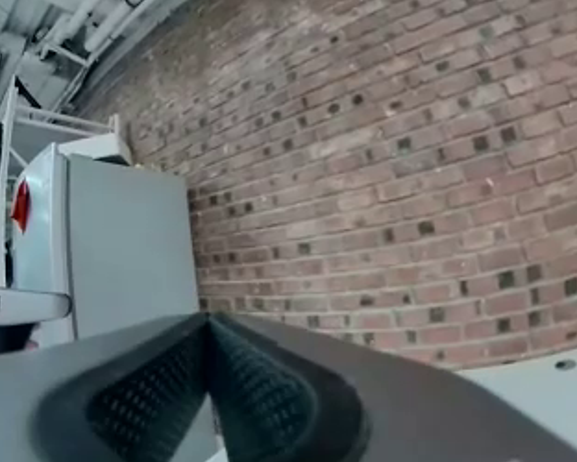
Of point (217, 58) and point (407, 315), the shallower in depth is point (407, 315).
Between point (385, 132) and point (65, 67), the one more in the foreground is point (385, 132).
Point (195, 261) has a depth from the camera of 1.12 m.
From point (165, 132) to point (385, 132) it is 0.98 m.
In the real scene, point (217, 58) and point (407, 315) are separated by 1.19 m, point to point.
The range from the camera to point (195, 135) is 1.10 m.
The image puts point (165, 132) at a depth of 1.18 m.
